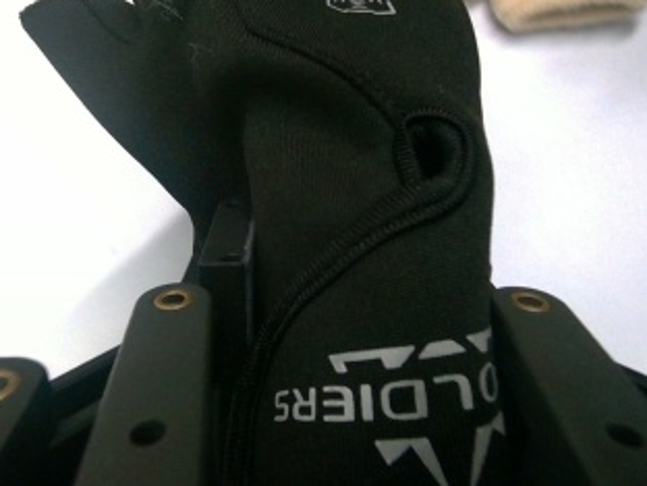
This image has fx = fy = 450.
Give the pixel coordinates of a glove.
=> (366, 192)
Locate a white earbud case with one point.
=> no white earbud case visible
